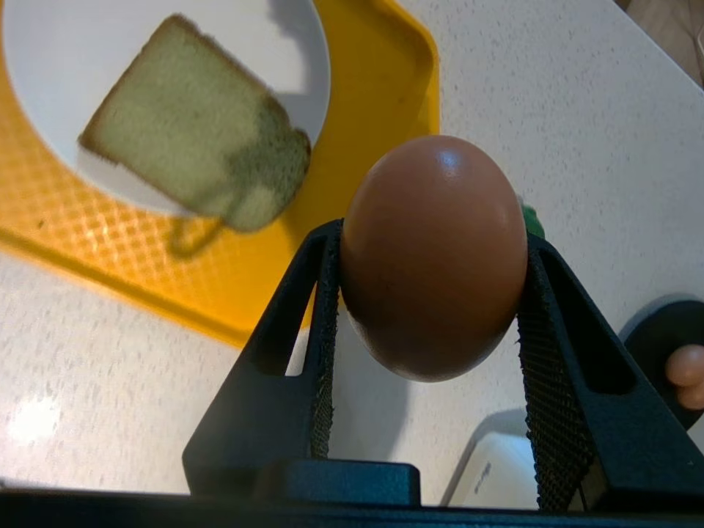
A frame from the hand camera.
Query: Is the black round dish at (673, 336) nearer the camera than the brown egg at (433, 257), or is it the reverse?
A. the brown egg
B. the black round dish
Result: A
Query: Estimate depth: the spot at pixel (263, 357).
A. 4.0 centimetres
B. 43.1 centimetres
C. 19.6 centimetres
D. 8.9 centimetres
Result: D
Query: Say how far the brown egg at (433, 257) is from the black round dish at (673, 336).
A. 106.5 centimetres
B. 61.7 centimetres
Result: B
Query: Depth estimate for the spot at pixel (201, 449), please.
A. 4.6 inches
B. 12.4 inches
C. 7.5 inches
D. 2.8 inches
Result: D
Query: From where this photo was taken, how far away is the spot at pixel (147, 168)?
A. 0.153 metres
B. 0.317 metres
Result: B
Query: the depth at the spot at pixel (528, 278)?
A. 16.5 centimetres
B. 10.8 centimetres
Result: B
